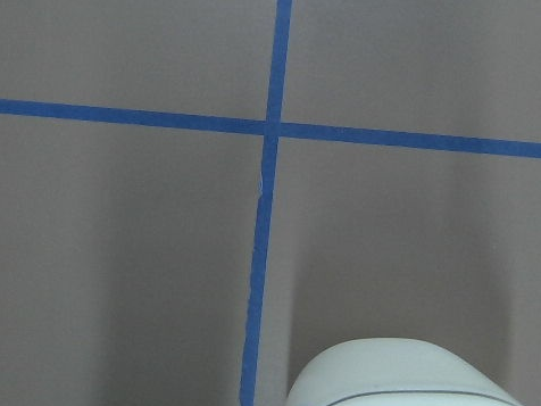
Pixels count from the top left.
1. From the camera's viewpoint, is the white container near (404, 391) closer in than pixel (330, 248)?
Yes.
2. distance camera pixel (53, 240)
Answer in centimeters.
36.4 centimeters.
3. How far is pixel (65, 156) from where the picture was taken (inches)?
14.3 inches.
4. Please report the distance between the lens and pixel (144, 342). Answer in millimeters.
358 millimeters.
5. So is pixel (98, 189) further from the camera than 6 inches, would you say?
Yes.
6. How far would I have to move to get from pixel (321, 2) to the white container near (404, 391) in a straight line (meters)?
0.254 meters.
